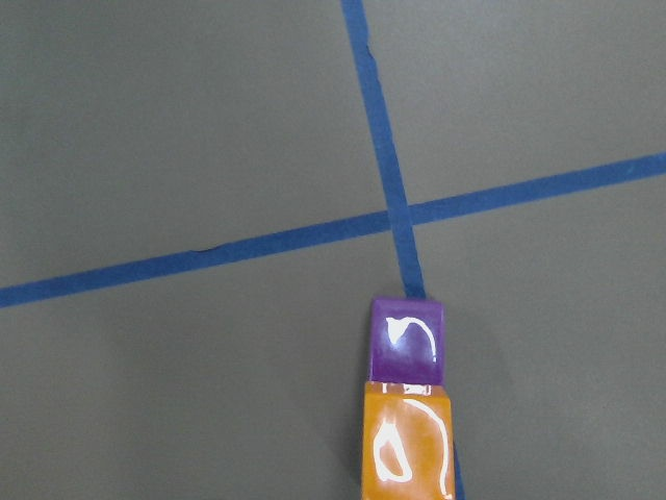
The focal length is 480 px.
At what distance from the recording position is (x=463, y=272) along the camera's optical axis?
231mm

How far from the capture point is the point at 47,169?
24.7cm

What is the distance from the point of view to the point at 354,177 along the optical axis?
9.27 inches

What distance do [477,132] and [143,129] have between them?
0.17 m

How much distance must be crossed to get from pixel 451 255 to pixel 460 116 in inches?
2.66

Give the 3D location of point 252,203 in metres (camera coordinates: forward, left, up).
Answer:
(0.239, 0.041, 0.022)

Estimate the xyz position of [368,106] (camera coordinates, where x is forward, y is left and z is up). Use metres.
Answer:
(0.236, -0.017, 0.069)

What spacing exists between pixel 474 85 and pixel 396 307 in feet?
0.37

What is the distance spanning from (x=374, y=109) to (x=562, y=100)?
8.9 centimetres

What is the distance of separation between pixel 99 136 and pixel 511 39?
210mm

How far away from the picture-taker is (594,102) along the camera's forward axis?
0.748 ft

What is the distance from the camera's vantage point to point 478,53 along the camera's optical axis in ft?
0.76

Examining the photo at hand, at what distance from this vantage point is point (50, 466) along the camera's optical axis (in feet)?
0.80

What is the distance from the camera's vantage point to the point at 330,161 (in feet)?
0.78

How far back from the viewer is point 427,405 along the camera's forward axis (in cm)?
18.3

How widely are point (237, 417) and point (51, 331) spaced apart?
10.5cm

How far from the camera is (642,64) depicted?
0.743ft

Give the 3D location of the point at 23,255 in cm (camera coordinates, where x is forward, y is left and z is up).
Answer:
(24.7, 16.0, -0.4)
